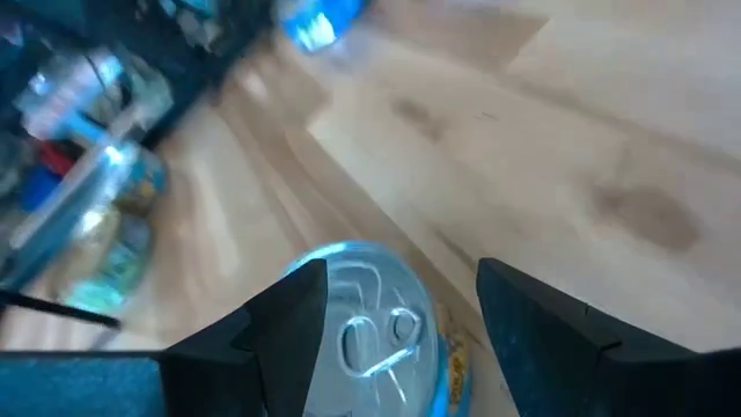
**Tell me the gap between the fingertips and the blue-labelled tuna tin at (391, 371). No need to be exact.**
0.04m in a straight line.

